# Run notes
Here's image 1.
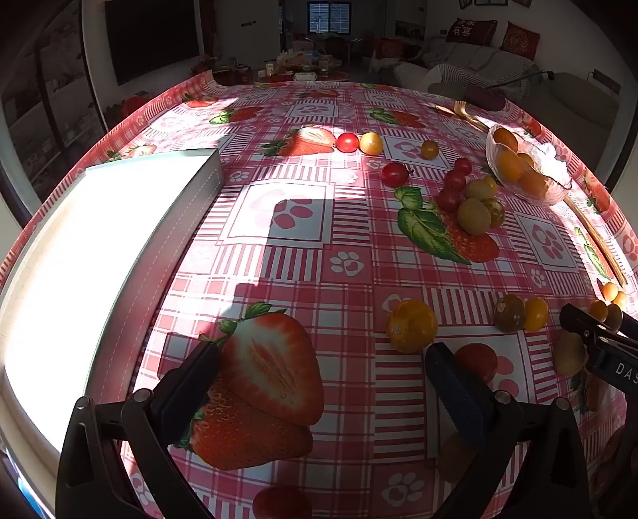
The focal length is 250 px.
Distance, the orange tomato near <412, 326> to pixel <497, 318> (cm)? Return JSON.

{"answer_cm": 6.2}

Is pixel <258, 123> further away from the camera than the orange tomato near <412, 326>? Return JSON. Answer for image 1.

{"answer": true}

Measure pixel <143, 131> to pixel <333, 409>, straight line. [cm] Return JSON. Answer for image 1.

{"answer_cm": 44.5}

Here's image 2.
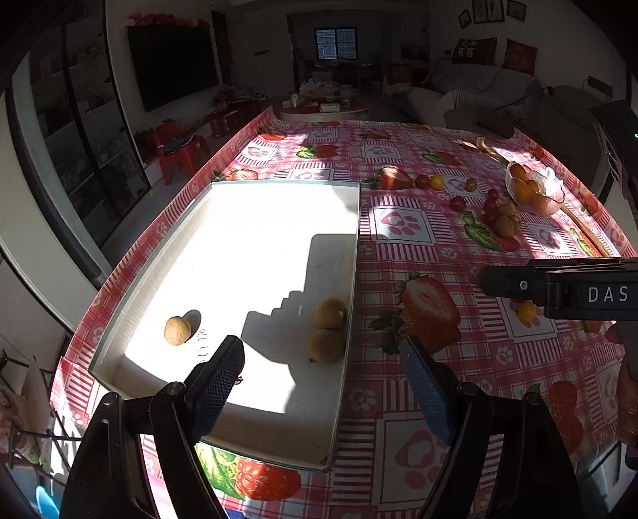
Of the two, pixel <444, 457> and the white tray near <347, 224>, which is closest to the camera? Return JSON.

{"answer": "pixel <444, 457>"}

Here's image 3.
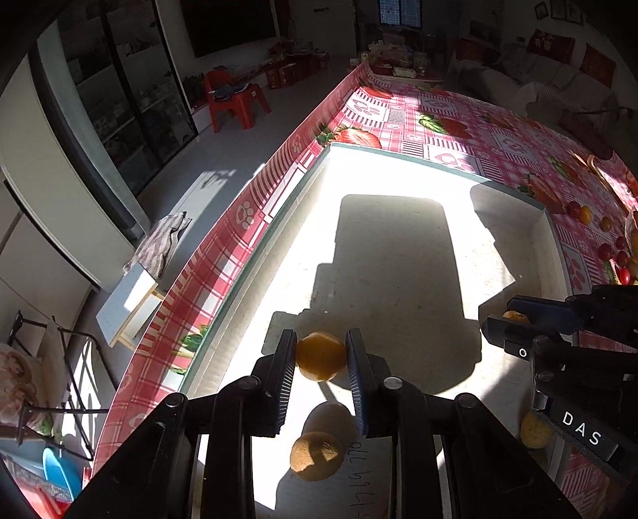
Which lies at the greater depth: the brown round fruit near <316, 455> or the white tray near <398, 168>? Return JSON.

{"answer": "white tray"}

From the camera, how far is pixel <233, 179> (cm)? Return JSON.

{"answer_cm": 121.2}

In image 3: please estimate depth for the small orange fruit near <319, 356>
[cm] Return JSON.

{"answer_cm": 10.5}

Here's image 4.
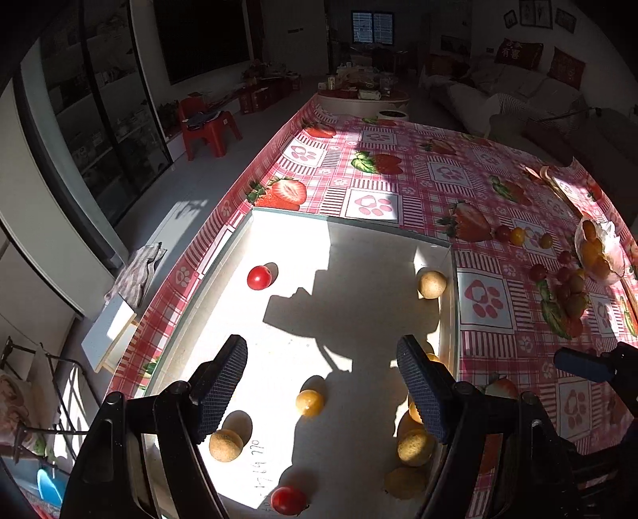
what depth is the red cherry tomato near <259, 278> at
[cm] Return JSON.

{"answer_cm": 21.0}

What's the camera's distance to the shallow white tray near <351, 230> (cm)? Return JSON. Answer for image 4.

{"answer_cm": 23.0}

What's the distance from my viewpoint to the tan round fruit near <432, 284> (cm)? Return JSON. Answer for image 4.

{"answer_cm": 19.7}

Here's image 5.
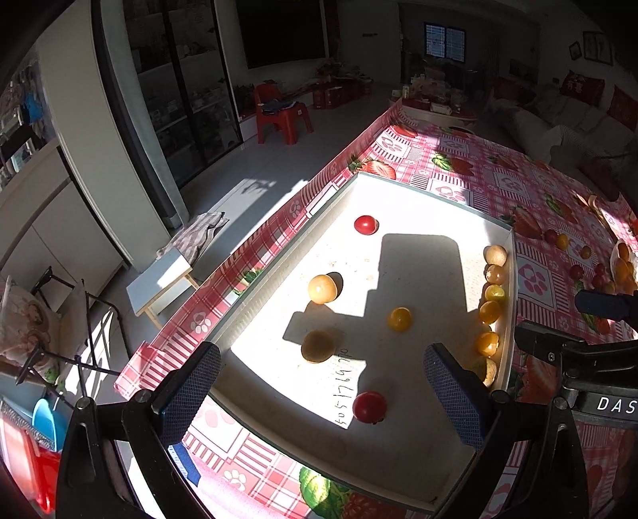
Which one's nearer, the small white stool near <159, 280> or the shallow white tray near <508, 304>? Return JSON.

{"answer": "shallow white tray"}

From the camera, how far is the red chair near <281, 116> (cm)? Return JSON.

{"answer_cm": 165.7}

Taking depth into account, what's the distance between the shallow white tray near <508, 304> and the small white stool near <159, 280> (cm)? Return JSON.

{"answer_cm": 94.2}

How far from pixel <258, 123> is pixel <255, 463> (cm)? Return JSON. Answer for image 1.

{"answer_cm": 35.1}

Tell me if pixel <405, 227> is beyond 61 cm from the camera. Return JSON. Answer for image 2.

{"answer": false}

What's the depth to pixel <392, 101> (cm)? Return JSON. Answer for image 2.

{"answer_cm": 272.4}

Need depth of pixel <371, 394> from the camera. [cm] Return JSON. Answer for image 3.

{"answer_cm": 7.2}

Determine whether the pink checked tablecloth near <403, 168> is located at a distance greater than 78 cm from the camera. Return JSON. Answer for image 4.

{"answer": false}

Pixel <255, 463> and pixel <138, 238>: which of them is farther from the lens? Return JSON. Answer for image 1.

{"answer": "pixel <138, 238>"}

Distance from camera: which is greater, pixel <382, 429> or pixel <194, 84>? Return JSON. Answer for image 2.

{"answer": "pixel <194, 84>"}

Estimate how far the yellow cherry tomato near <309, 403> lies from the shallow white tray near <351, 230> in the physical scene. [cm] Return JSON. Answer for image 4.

{"answer_cm": 15.6}

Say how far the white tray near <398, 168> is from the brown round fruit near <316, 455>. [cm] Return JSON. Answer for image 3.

{"answer_cm": 20.1}

